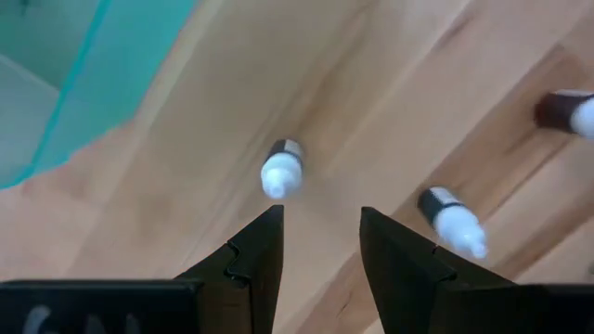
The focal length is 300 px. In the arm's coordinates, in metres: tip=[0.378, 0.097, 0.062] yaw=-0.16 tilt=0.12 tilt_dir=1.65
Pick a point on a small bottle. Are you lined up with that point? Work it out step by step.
Small bottle: pixel (281, 171)
Where the gripper would land: (320, 179)
Error right in the picture ≈ -0.018 m
Error up in the picture ≈ 0.014 m
Picture right, in the arm's axes = (cos(yaw), sin(yaw)) = (cos(-0.16), sin(-0.16)) = (0.987, -0.159)
Picture up, in the arm's axes = (-sin(yaw), cos(yaw)) = (0.159, 0.987)
Move = error right × picture right + error up × picture up = -0.018 × (0.987, -0.159) + 0.014 × (0.159, 0.987) = (-0.016, 0.017) m
Goal = tip + move = (0.378, 0.097) + (-0.016, 0.017) = (0.362, 0.114) m
Length of the move = √((-0.016)² + 0.017²) = 0.023 m
Lined up (within 0.02 m)? 0.023 ≥ 0.02, so no
